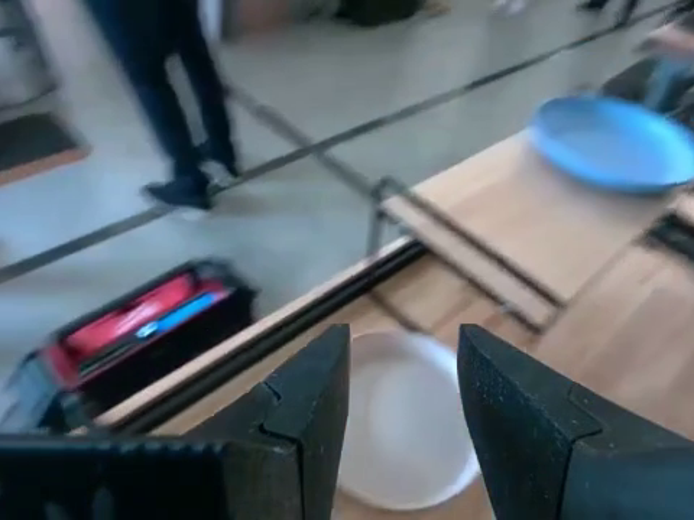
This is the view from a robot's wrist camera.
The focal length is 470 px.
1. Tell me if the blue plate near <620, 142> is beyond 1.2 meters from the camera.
no
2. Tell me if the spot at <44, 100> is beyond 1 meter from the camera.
yes
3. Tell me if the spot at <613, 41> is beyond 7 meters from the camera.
no
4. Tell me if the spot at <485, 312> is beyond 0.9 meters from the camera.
no
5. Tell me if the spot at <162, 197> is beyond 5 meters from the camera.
no
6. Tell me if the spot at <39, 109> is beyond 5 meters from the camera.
no
